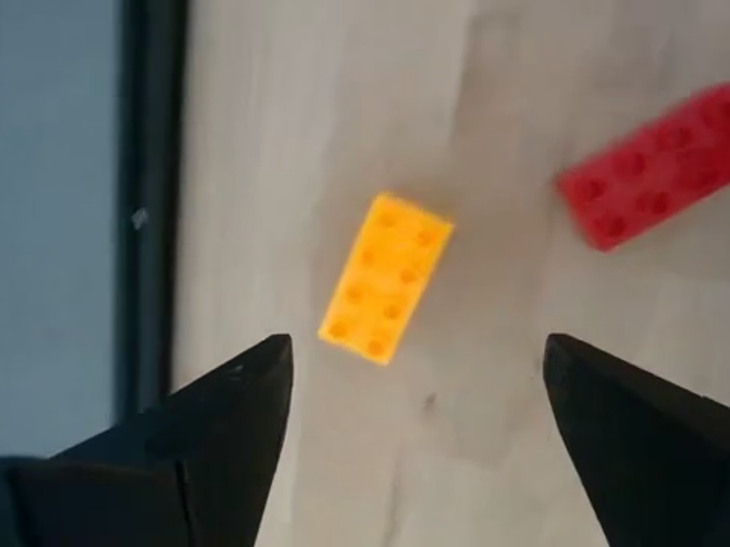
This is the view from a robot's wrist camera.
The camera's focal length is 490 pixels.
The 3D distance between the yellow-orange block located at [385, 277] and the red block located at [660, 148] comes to 10.6 cm.
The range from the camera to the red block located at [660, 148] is 16.5 cm.
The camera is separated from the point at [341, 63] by 19.3 cm.
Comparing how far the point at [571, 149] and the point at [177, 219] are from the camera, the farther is the point at [177, 219].
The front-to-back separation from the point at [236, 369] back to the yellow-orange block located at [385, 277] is 10.3 cm.
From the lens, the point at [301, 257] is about 21.4 cm away.
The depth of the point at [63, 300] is 23.8 cm.
